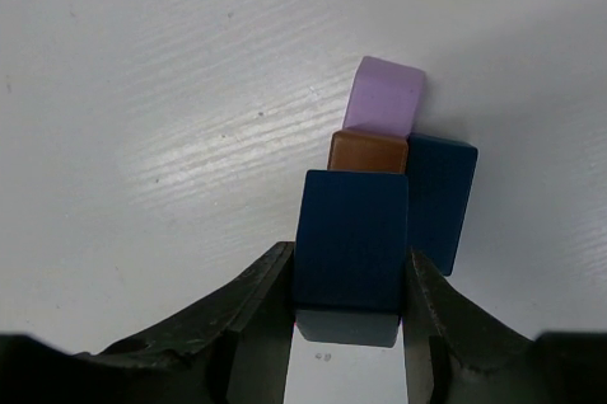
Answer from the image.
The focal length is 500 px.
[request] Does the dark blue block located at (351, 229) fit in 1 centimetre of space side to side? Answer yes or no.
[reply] no
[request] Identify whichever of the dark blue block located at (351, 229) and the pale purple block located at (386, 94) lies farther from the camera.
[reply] the pale purple block
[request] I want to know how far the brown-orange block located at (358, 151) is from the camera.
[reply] 19.2 centimetres
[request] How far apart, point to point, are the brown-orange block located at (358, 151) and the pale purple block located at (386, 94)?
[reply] 3.8 centimetres
